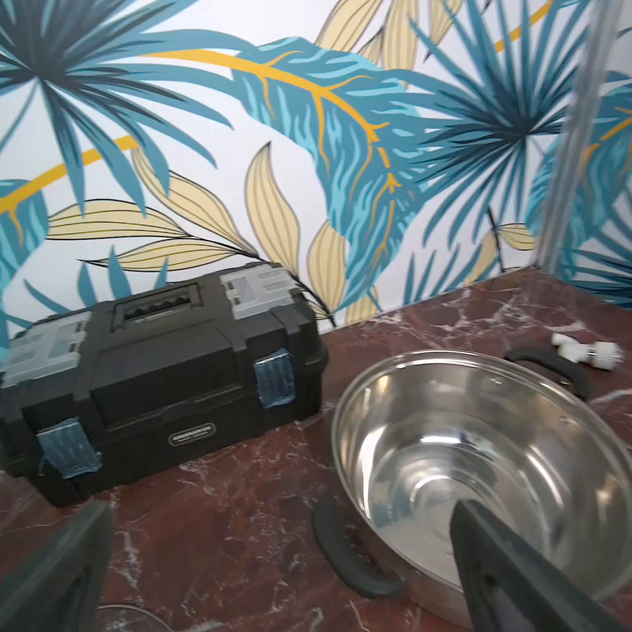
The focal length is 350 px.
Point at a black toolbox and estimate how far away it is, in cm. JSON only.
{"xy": [139, 383], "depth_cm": 41.3}
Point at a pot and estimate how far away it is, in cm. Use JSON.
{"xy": [451, 426], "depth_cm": 45.6}
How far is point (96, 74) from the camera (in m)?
0.459
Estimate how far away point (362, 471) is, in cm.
41.7
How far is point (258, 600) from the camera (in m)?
0.361
